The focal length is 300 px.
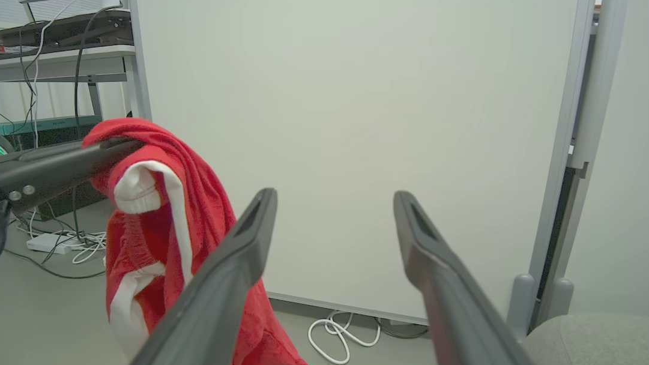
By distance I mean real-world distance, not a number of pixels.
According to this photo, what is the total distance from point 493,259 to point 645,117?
390 mm

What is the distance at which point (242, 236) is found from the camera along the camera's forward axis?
0.09m

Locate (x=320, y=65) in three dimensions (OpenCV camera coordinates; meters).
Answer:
(-0.010, -0.253, 0.638)

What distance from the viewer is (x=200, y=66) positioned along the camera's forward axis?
2.375 ft

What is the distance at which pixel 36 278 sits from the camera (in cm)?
106.2

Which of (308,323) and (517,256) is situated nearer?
(517,256)

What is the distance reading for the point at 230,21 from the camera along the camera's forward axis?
66.9cm

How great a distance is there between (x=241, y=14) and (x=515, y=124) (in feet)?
2.05

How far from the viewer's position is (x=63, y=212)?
1.65 metres

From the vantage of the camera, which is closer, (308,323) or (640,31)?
(640,31)

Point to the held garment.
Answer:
(196, 234)

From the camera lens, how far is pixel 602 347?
12.11 inches

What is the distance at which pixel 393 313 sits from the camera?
2.483 feet

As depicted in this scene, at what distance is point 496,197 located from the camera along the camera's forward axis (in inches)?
23.84

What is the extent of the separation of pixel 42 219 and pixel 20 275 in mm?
596

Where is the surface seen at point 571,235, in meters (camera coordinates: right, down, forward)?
(0.518, 0.112, 0.580)

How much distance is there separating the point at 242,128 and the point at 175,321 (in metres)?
0.71
